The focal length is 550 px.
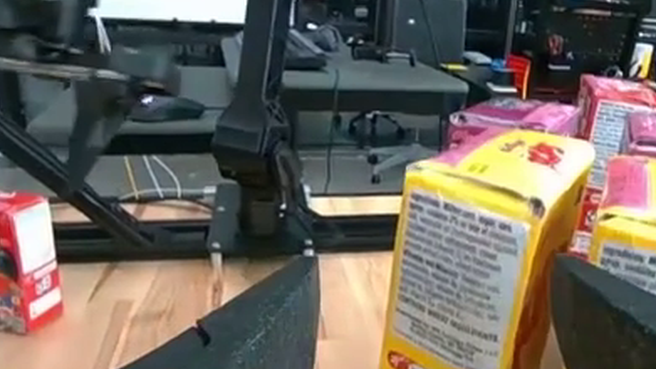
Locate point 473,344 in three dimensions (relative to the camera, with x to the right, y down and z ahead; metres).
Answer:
(0.043, 0.047, 0.155)

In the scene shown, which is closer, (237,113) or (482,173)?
(482,173)

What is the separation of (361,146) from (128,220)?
3.190m

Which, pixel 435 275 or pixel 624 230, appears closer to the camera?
pixel 624 230

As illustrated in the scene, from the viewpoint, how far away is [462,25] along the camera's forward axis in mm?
3135

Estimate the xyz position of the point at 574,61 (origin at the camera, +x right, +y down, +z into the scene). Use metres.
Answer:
(1.078, -0.540, 2.266)

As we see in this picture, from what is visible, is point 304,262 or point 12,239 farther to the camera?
point 12,239

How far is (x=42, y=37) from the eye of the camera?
1.173ft

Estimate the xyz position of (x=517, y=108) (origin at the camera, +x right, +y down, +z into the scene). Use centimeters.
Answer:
(8.7, -3.5, 24.1)

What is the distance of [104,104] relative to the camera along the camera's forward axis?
371 mm

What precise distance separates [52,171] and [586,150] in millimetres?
592

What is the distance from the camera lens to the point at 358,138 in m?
3.826

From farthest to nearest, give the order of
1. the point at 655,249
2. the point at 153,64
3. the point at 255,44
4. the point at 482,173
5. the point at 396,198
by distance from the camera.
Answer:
the point at 396,198 → the point at 255,44 → the point at 153,64 → the point at 482,173 → the point at 655,249

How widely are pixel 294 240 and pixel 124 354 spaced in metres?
0.236

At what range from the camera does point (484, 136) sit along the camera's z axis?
18.4 cm

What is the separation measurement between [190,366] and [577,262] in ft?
0.227

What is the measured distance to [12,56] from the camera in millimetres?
367

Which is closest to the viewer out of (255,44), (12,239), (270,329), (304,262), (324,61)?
(270,329)

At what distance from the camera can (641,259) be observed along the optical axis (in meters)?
0.127

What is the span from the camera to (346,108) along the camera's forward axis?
104.4 centimetres

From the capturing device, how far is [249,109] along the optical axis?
0.620m

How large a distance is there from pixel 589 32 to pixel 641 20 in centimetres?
27.1

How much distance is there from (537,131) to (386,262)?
478mm
